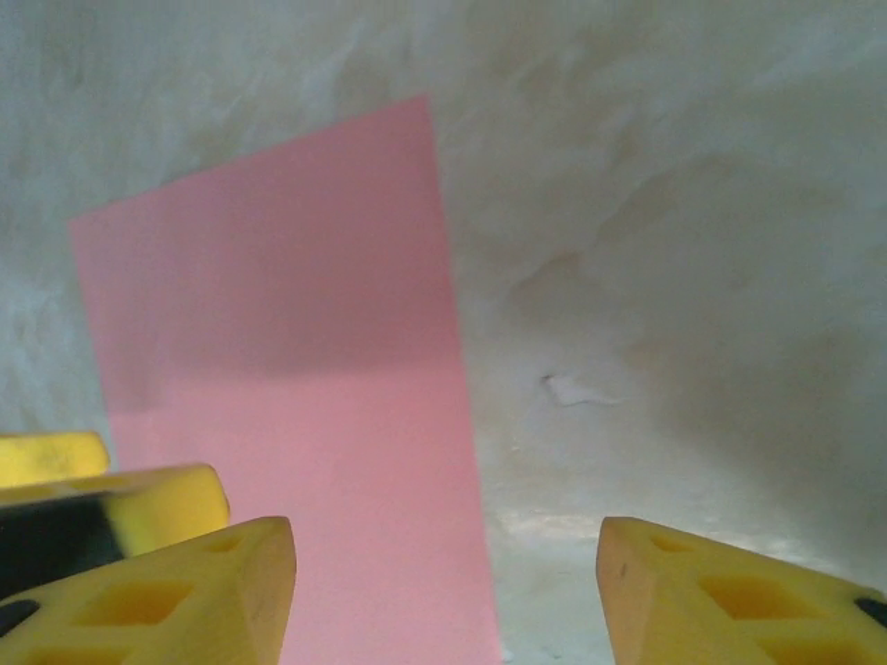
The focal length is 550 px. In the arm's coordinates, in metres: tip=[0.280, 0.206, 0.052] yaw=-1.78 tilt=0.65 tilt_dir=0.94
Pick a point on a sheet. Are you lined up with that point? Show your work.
Sheet: pixel (293, 360)
Going straight down, the gripper lands at: (552, 455)
Offset right in the image ~ -0.087 m
Offset up in the image ~ 0.012 m
Image right, in the arm's axes = (cos(yaw), sin(yaw)) = (cos(-1.78), sin(-1.78)) = (-0.208, -0.978)
Image up, in the arm's axes = (-sin(yaw), cos(yaw)) = (0.978, -0.208)
Move = offset right * image right + offset up * image up = -0.087 * (-0.208, -0.978) + 0.012 * (0.978, -0.208) = (0.030, 0.083) m
Target = tip + move = (0.280, 0.206) + (0.030, 0.083) = (0.310, 0.289) m
Distance to move = sqrt(0.030**2 + 0.083**2) = 0.088 m
Lined up (within 0.02 m)? 0.088 >= 0.02, so no
